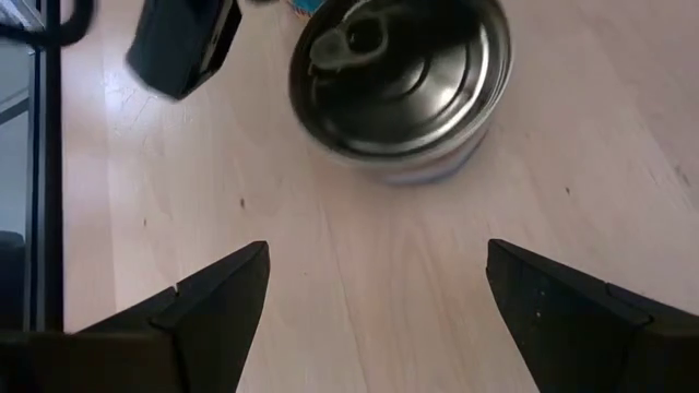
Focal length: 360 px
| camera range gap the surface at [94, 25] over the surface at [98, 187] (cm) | 4.3 |
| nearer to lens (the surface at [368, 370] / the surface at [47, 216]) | surface at [368, 370] |
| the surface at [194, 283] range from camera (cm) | 7.6 |
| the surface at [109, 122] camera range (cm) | 25.1 |
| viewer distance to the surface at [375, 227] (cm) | 16.8 |
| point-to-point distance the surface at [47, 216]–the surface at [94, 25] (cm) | 15.7 |
